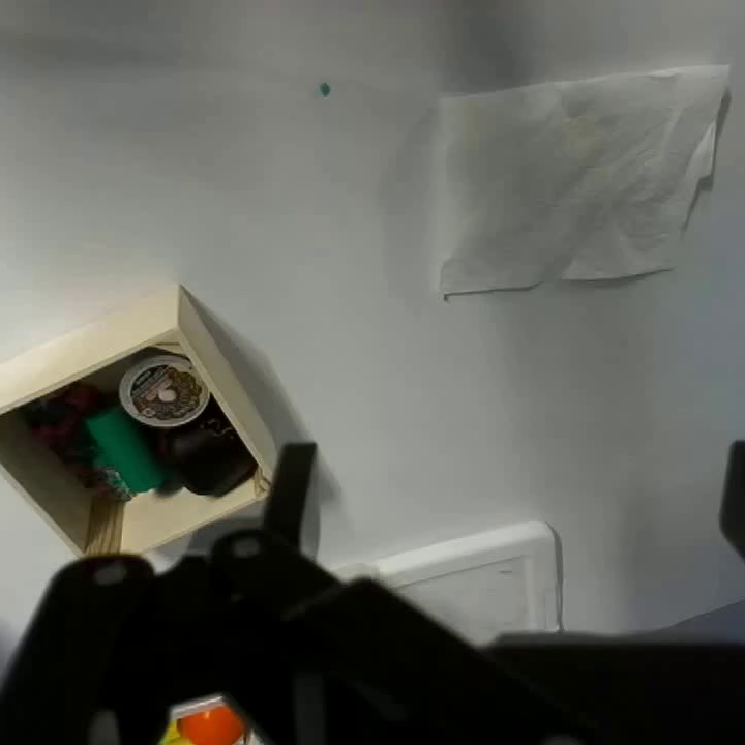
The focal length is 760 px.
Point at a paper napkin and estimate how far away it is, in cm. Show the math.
Pixel: (576, 180)
Opposite edges: (435, 197), (714, 166)
Size in the image = √((714 - 435)² + (197 - 166)²) = 281 px
Real size ≈ 18.9 cm
Distance from the camera = focal length · real size / size in the image = 760 · 18.9 / 281 = 51.1 cm
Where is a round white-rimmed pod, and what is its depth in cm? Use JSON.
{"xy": [165, 391], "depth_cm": 43.9}
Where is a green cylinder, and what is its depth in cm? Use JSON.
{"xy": [123, 450], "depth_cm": 46.8}
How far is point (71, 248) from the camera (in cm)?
43.7
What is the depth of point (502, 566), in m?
0.643
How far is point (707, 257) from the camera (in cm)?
53.7
